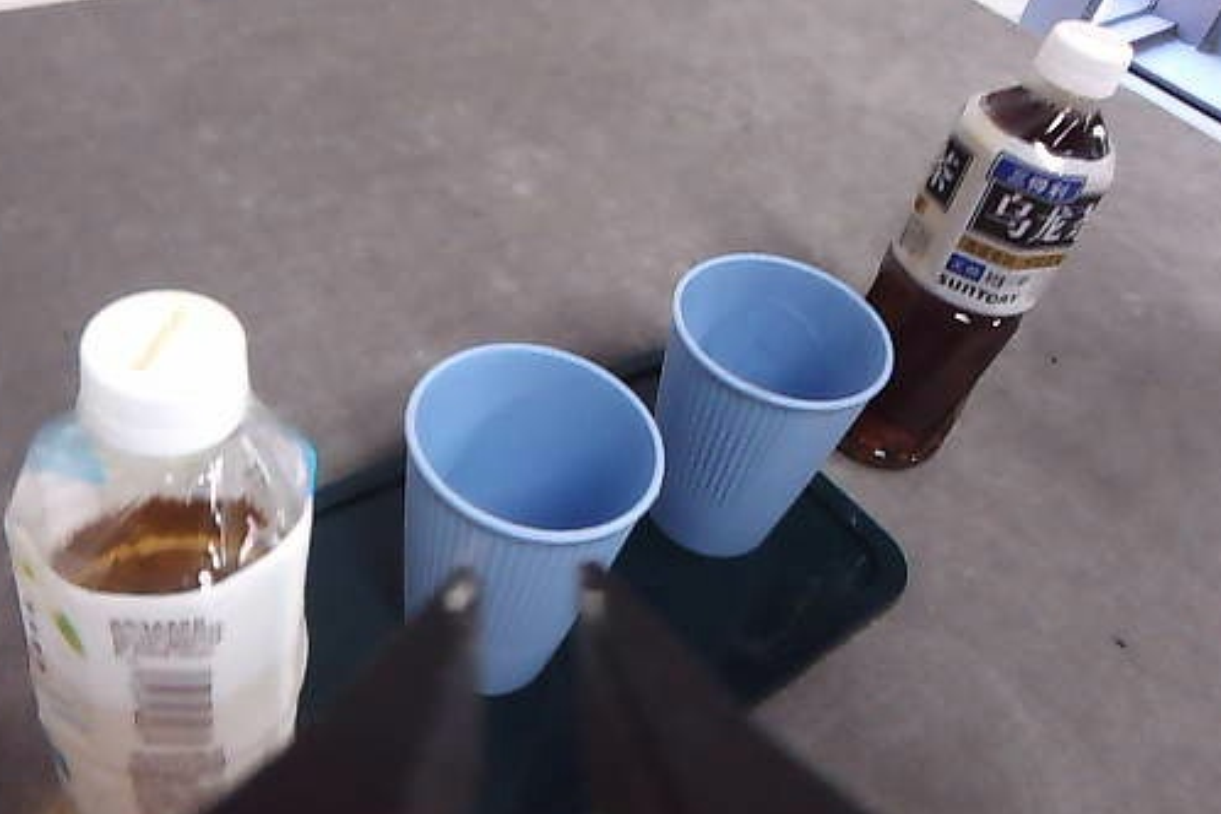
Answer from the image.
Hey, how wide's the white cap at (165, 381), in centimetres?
About 2.9 centimetres.

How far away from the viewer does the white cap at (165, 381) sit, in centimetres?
About 20.7 centimetres.

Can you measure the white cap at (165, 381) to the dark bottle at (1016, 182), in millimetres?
About 327 millimetres.

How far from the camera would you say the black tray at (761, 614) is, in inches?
About 17.6 inches.

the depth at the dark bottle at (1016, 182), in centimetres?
About 41.2 centimetres.

